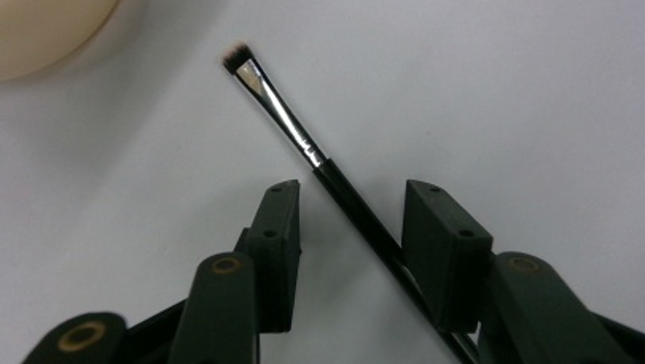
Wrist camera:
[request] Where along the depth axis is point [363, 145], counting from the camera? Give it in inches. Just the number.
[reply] 4
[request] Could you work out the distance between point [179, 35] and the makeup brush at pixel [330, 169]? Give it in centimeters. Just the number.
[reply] 7
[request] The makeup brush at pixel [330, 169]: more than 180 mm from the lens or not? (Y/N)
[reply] N
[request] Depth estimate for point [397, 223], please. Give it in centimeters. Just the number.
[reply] 11
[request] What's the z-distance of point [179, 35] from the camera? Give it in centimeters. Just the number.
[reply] 11
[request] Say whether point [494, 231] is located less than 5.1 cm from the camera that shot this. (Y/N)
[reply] N
